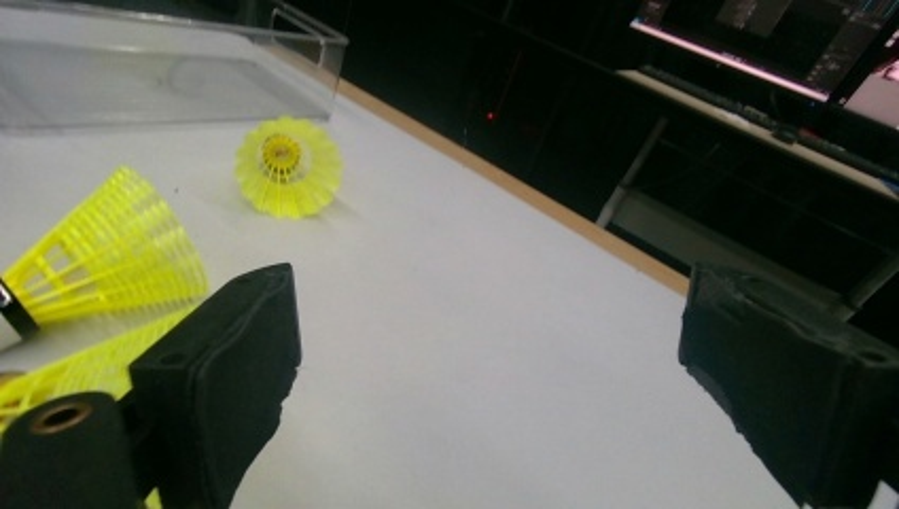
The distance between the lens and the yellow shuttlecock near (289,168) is 30.1 cm.
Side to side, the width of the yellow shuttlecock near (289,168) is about 6.4 cm.
